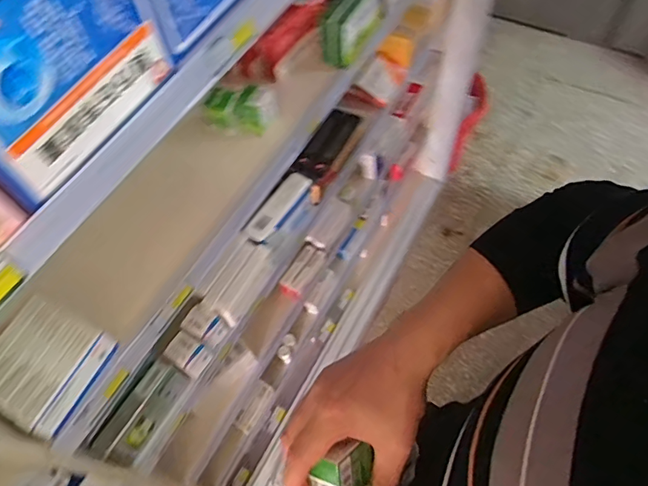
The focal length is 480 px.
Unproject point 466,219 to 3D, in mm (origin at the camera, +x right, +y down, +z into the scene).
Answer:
(533, -88, 1809)

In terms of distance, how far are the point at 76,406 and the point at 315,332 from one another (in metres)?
0.94

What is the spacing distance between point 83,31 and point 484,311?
0.37 m

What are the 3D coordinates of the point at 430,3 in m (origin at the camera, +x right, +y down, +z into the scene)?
(0.237, -0.531, 1.067)

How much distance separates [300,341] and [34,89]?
3.368 feet

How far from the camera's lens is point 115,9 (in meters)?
0.35

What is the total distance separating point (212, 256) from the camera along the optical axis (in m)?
0.74

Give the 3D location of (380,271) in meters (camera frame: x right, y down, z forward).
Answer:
(0.189, 0.097, 1.624)

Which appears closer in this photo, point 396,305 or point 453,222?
point 396,305

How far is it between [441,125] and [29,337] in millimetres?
1430

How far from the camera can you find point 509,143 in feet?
6.72

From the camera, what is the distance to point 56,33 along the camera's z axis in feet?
1.03

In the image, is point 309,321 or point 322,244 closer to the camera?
point 322,244

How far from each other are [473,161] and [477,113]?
0.24m

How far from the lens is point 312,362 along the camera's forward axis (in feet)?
4.65

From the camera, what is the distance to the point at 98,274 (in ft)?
1.98

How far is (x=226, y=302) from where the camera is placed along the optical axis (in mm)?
749

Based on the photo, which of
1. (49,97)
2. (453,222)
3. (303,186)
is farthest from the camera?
(453,222)

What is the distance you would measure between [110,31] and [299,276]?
2.299ft

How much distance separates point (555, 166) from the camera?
2.00 meters

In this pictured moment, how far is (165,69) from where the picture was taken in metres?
0.41

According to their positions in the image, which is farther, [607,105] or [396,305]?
[607,105]

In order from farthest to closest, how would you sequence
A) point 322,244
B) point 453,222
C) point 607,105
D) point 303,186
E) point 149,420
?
point 607,105
point 453,222
point 322,244
point 303,186
point 149,420
